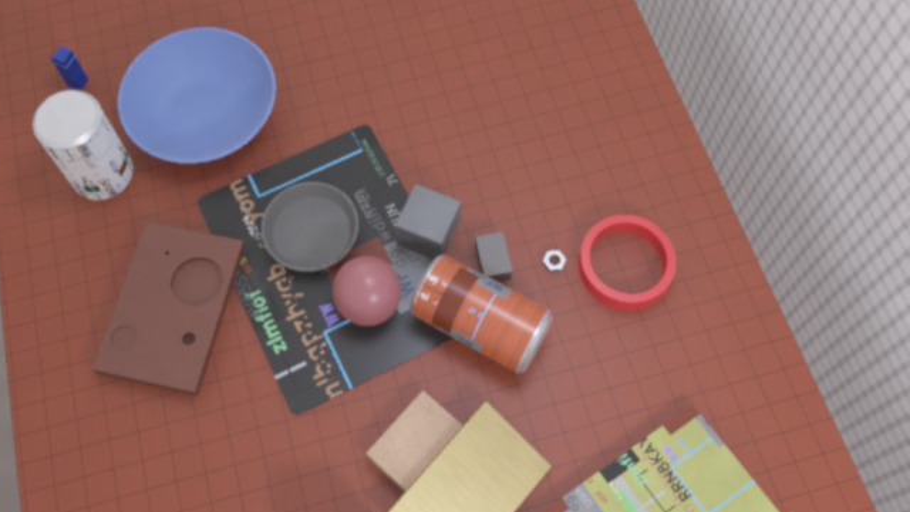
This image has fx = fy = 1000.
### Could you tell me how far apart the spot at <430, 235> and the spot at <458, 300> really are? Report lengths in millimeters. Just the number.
78

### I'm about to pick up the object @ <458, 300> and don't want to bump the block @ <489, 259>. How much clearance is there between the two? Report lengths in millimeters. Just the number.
8

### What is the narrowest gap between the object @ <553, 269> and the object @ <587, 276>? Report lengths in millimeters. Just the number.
14

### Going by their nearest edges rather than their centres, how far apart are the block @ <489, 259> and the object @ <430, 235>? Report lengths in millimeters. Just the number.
23

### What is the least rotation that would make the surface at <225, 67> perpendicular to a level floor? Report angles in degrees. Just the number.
52

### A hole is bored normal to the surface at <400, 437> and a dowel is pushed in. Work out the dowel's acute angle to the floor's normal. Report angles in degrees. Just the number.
0

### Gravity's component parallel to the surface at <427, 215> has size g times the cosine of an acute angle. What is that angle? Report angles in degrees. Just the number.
90

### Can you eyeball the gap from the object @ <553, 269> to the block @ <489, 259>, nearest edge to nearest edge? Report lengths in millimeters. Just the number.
35

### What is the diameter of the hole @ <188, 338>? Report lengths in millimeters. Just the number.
13

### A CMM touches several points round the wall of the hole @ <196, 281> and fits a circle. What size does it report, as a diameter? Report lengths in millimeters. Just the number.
52

